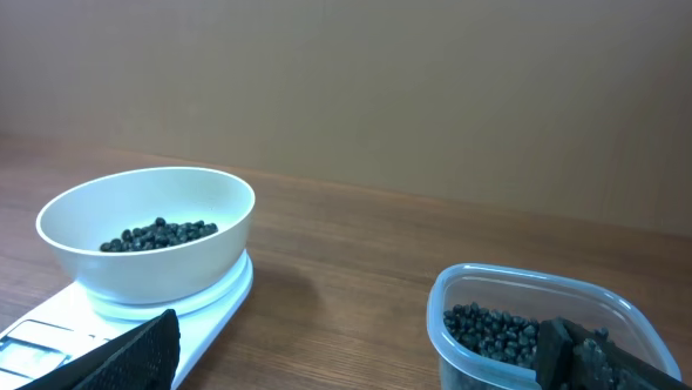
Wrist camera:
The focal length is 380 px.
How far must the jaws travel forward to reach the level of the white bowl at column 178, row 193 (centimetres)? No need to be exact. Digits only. 30
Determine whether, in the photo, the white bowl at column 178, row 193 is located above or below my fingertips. above
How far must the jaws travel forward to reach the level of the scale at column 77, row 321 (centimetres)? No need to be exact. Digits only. 16
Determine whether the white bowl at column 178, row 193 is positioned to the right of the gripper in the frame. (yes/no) no
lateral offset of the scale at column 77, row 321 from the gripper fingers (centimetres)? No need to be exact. left 23
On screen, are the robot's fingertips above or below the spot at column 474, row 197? below
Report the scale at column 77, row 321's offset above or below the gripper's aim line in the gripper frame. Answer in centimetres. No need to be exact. down 15
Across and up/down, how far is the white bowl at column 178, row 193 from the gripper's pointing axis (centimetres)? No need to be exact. left 20, down 9
